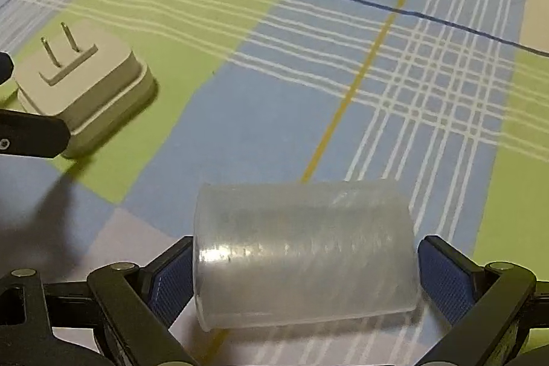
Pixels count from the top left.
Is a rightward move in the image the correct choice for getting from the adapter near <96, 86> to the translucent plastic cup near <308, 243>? yes
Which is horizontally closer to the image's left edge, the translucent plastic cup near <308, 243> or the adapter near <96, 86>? the adapter
